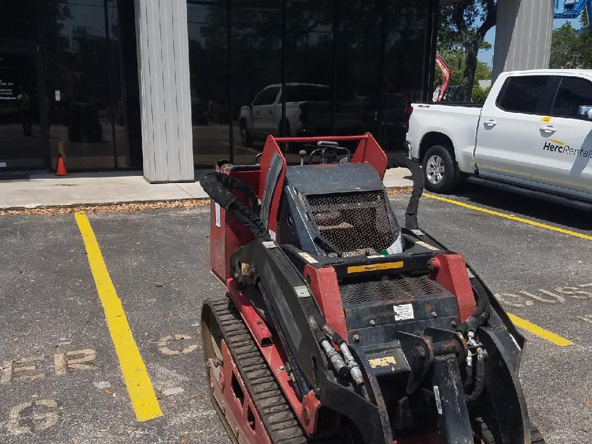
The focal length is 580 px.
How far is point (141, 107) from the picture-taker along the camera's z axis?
11023 mm

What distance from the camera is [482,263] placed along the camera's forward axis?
6773mm

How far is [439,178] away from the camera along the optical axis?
428 inches

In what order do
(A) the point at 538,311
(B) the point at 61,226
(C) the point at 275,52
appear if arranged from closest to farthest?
(A) the point at 538,311 < (B) the point at 61,226 < (C) the point at 275,52

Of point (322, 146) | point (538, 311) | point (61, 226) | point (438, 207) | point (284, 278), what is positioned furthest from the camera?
point (438, 207)

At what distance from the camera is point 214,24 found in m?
12.5

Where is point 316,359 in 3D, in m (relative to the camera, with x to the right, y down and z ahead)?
(0.09, 0.61, 2.58)

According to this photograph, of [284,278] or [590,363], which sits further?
[590,363]

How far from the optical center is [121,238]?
761 centimetres

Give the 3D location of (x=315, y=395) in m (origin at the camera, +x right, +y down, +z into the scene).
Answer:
(0.09, 0.78, 2.59)

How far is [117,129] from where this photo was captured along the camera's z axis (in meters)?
12.5

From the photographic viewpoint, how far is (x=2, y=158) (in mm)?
11820

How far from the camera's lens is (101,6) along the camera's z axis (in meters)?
11.8

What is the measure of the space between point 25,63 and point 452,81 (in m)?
50.2

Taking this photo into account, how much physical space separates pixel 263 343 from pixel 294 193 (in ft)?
2.86

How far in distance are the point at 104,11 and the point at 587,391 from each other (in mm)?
11260

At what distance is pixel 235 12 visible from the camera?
12.6 m

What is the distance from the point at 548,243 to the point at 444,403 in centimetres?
587

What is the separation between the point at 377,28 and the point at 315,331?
12617 millimetres

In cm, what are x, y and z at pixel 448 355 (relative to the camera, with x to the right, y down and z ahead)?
(68, 59, 256)

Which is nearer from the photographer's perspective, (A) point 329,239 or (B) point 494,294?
(A) point 329,239

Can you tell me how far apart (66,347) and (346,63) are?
35.7 ft
